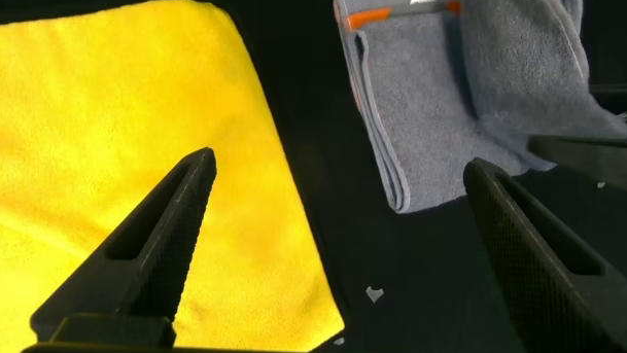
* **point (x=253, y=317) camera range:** 9.2 in
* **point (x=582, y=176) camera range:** 14.7 in
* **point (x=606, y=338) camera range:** 2.5 in
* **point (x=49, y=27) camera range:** 8.0 in
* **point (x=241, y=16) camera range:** 10.1 in
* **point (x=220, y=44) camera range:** 9.4 in
